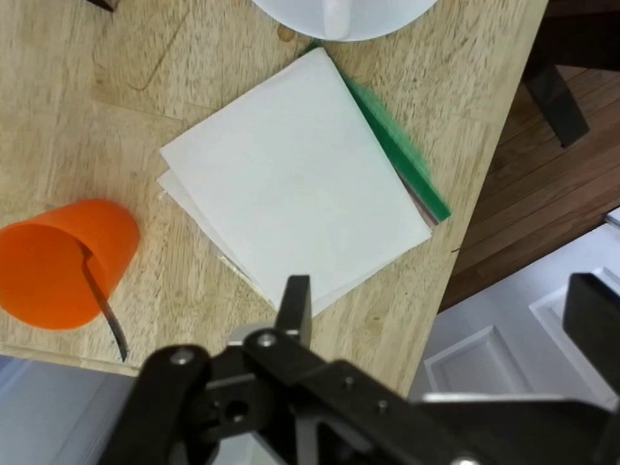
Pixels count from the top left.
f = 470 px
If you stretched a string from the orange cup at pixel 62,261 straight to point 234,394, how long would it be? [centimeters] The segment joining the orange cup at pixel 62,261 and point 234,394 has a length of 25.4 centimeters.
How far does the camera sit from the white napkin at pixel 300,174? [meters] Along the camera's viewing axis, the white napkin at pixel 300,174 is 0.363 meters out.
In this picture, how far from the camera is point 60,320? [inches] The z-distance from the camera to point 60,320 is 12.7 inches.
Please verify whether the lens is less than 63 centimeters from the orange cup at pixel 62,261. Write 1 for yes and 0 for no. 1
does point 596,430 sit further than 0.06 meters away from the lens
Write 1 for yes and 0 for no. 1
